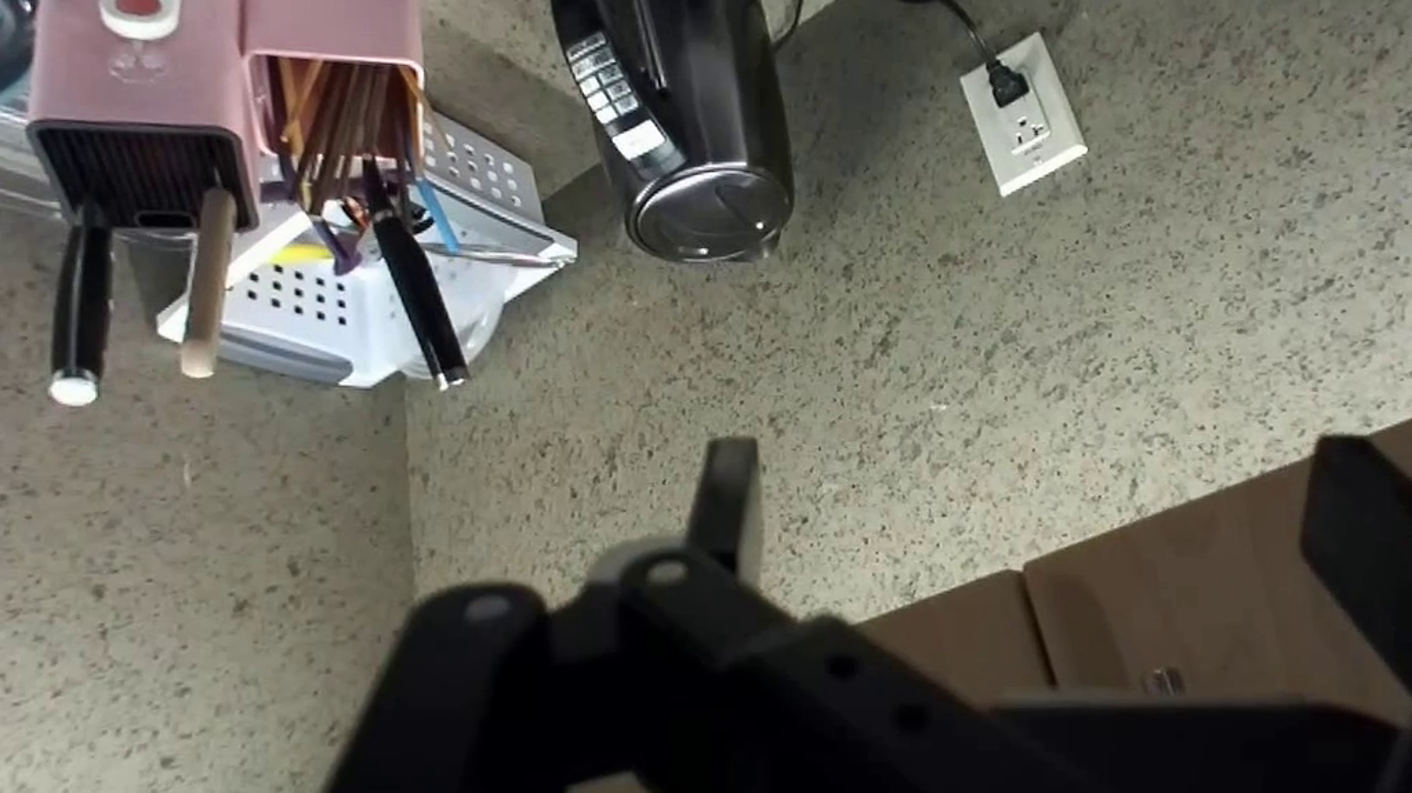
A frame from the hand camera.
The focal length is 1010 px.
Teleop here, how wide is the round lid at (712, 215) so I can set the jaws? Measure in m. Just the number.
0.111
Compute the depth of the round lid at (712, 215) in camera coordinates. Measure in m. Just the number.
0.722
